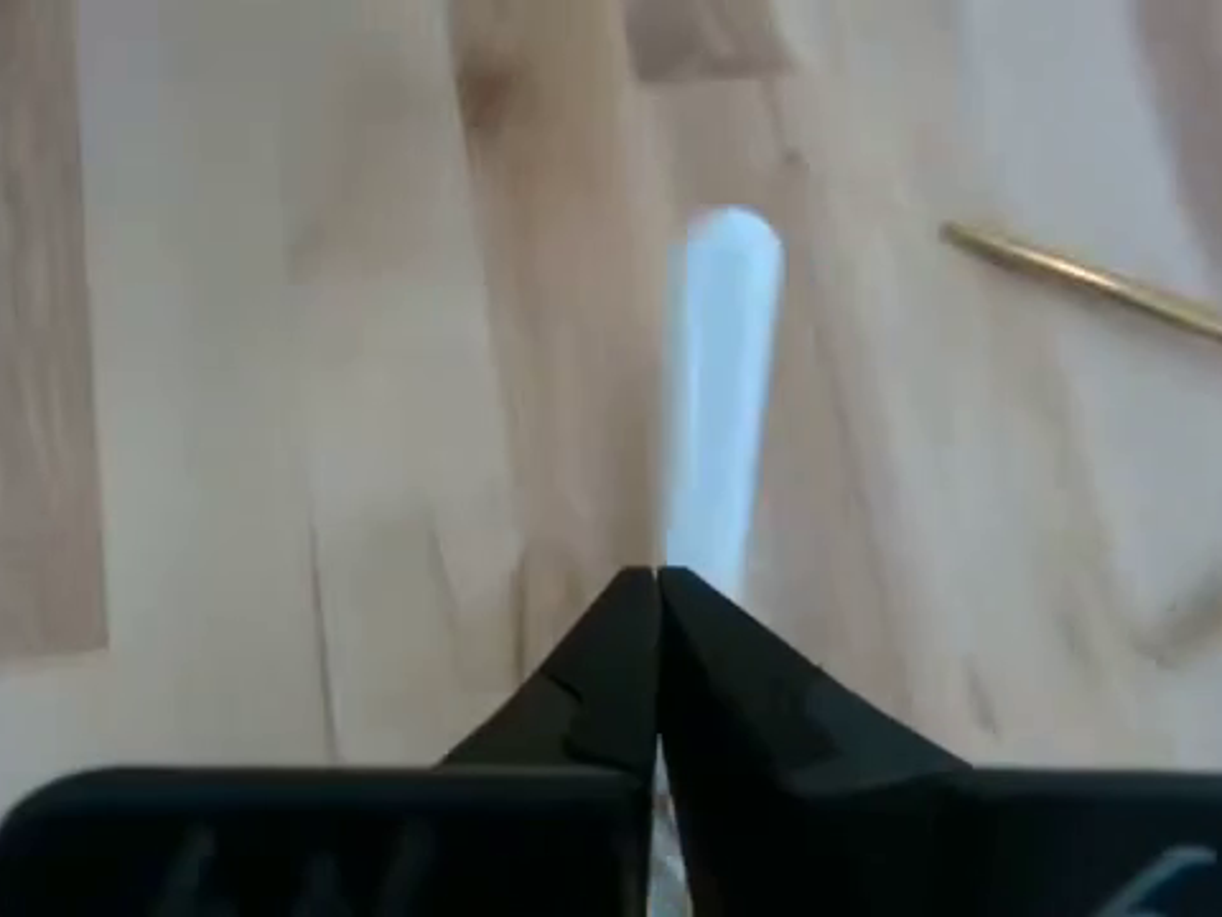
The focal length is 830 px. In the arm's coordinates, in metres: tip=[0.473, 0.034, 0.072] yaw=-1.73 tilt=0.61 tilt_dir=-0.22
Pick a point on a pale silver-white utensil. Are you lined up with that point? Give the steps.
Pale silver-white utensil: pixel (726, 332)
Spot straight below the gripper: (613, 627)
Offset right in the image ≈ 0.027 m
Offset up in the image ≈ 0.067 m
Image right, in the arm's axes = (cos(yaw), sin(yaw)) = (cos(-1.73), sin(-1.73)) = (-0.159, -0.987)
Image up, in the arm's axes = (-sin(yaw), cos(yaw)) = (0.987, -0.159)
Move = offset right × image right + offset up × image up = 0.027 × (-0.159, -0.987) + 0.067 × (0.987, -0.159) = (0.062, -0.037) m
Target = tip + move = (0.473, 0.034) + (0.062, -0.037) = (0.535, -0.003) m
Distance to move = √(0.062² + (-0.037)²) = 0.072 m
Lined up (within 0.02 m)? 0.072 ≥ 0.02, so no
